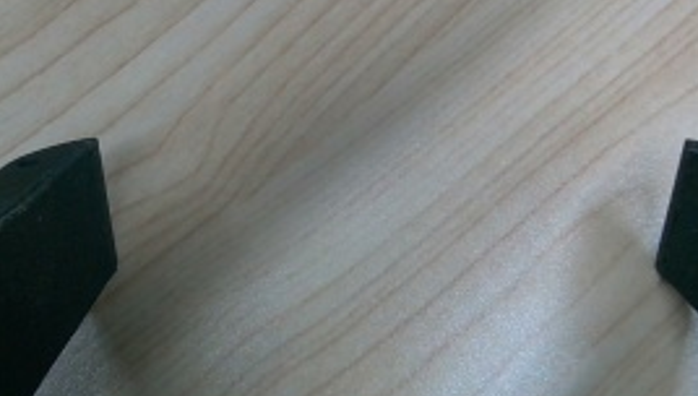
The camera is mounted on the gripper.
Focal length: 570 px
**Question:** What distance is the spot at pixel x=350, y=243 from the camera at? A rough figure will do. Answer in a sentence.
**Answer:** Relative to the camera, the spot at pixel x=350, y=243 sits at a depth of 129 mm.

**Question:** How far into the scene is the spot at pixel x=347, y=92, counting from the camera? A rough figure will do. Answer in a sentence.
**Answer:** The spot at pixel x=347, y=92 is at a depth of 141 mm.

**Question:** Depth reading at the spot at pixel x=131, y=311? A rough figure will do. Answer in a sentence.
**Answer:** The distance from the camera to the spot at pixel x=131, y=311 is 123 mm.

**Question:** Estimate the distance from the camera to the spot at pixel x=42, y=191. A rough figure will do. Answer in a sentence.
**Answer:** The photo places the spot at pixel x=42, y=191 at a depth of 75 mm.

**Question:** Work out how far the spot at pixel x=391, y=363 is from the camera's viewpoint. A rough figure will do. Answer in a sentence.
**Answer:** The camera's distance to the spot at pixel x=391, y=363 comes out to 121 mm.

